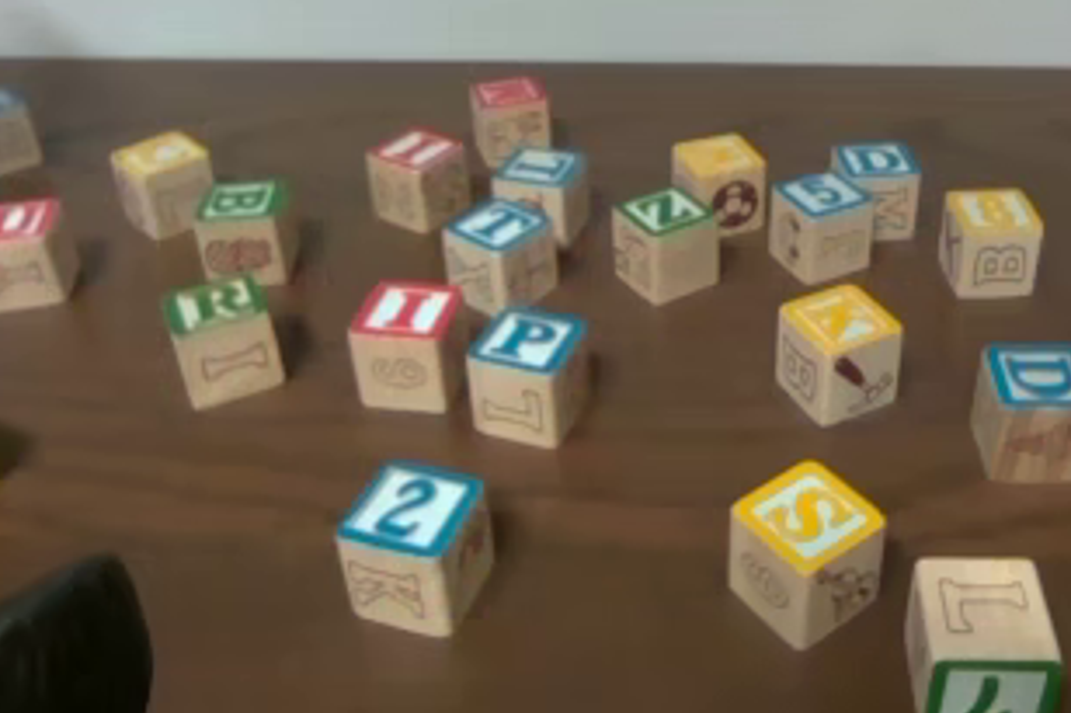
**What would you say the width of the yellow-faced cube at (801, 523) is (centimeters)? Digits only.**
4.1

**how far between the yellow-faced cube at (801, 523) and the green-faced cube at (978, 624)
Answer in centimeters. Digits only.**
4.8

